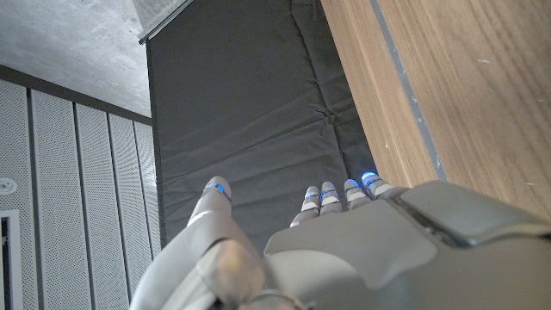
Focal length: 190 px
> What's the depth of pixel (305,49) in this frame? Measure in mm. Digits only.
663
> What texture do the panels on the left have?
They are covered in tiny holes, with dark vertical lines between them.
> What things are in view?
A grey robot hand, a black cloth, a wooden surface, pale wall panels and a grey concrete-like surface.
> Of the two, pixel (447,59) and the dark curtain near (257,112), which one is farther back?
dark curtain near (257,112)
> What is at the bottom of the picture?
It is a grey robotic hand.
